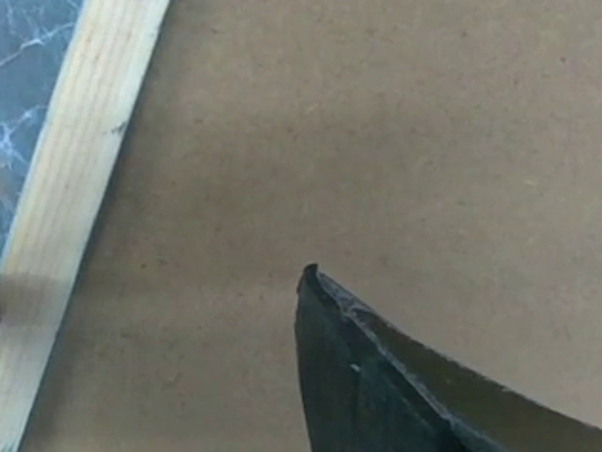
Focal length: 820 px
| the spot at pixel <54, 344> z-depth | 6.4 in. |
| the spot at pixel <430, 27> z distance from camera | 6.4 in. |
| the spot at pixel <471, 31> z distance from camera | 6.5 in. |
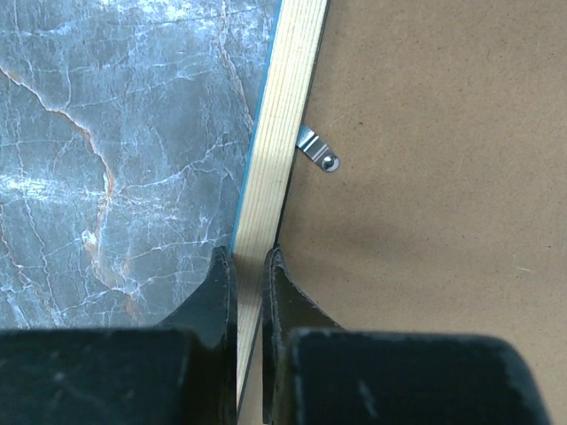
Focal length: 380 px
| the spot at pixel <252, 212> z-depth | 5.4 in. |
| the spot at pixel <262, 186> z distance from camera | 5.4 in. |
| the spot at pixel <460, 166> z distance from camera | 6.1 in. |
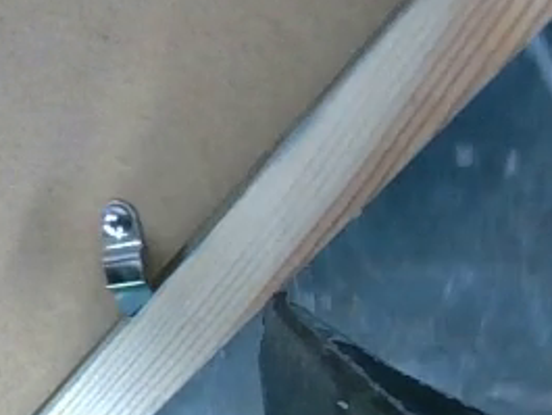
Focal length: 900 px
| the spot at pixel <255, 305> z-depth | 6.5 in. |
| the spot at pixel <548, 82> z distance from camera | 6.1 in. |
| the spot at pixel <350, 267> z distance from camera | 6.5 in. |
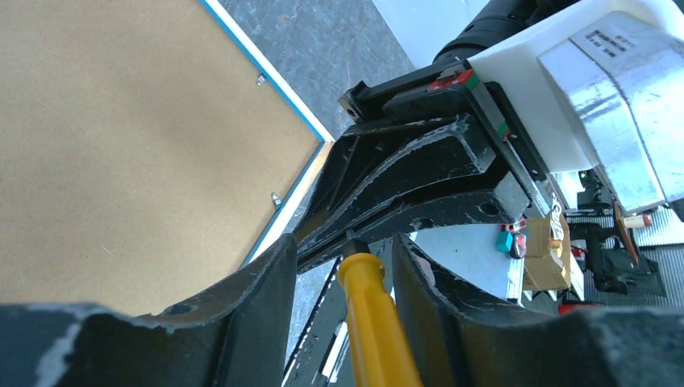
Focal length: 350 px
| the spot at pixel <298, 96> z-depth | 19.2 in. |
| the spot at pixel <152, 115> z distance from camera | 13.1 in. |
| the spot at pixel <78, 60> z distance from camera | 11.7 in. |
